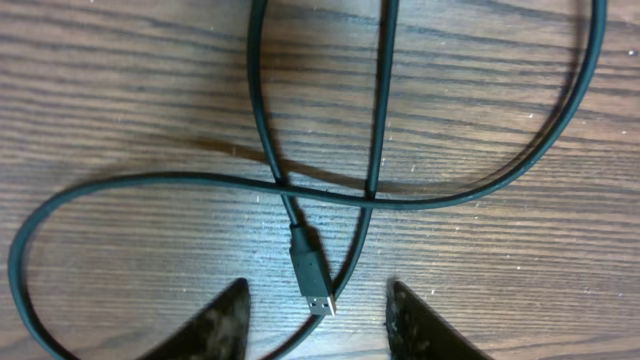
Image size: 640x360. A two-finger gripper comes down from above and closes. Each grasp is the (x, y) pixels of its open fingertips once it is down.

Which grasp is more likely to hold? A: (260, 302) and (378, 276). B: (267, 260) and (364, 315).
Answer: A

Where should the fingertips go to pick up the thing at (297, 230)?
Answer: [[272, 279], [350, 259]]

